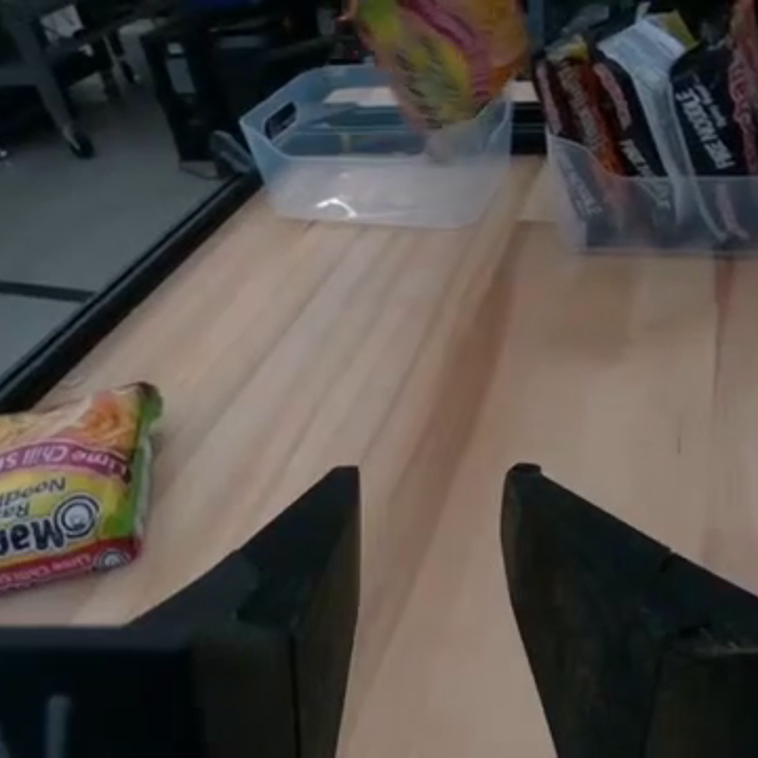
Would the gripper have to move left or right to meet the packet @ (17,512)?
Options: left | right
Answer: left
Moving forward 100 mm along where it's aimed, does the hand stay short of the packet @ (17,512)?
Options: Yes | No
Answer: Yes
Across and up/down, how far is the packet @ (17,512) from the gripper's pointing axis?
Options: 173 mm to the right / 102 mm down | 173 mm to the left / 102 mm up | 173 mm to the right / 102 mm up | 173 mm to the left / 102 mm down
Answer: 173 mm to the left / 102 mm down
